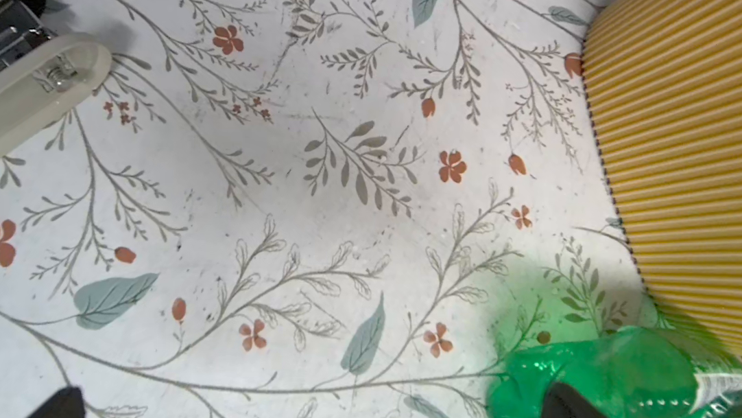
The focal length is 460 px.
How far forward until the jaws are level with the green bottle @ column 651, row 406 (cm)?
Something like 6.0 centimeters.
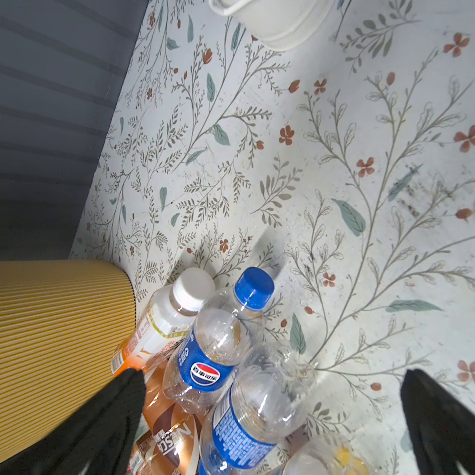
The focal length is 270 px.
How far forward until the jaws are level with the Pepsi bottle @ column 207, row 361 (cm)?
Something like 9.6 centimeters.
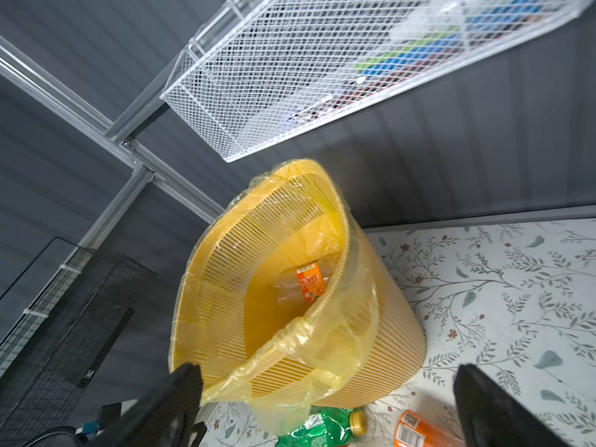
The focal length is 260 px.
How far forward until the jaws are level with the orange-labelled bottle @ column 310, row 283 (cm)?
Something like 29.6 centimeters.
